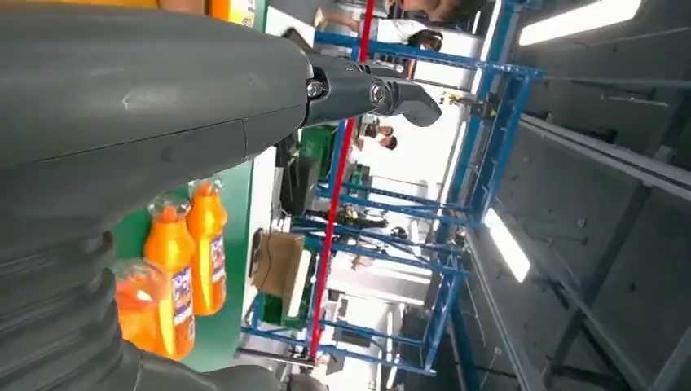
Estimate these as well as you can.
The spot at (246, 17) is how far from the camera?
approx. 57.5 cm
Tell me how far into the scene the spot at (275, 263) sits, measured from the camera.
approx. 118.3 cm
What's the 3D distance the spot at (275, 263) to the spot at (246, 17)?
approx. 80.6 cm
